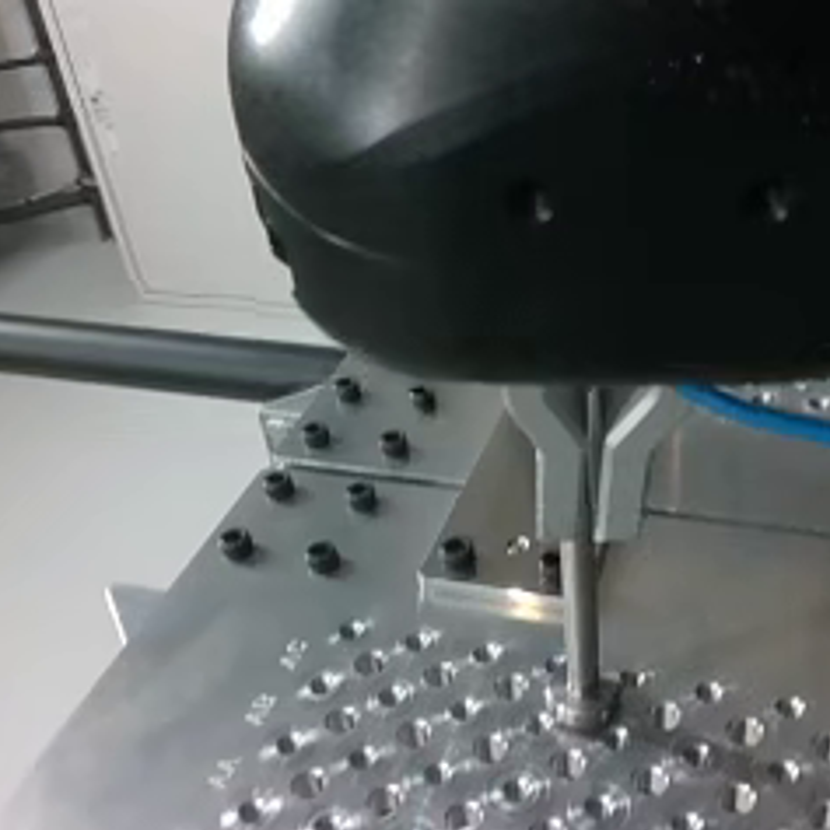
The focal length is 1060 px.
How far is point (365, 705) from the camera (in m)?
0.280
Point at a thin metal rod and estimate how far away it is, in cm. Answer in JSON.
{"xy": [162, 358], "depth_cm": 49.5}
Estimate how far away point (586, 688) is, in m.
0.265
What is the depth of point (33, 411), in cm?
171.8
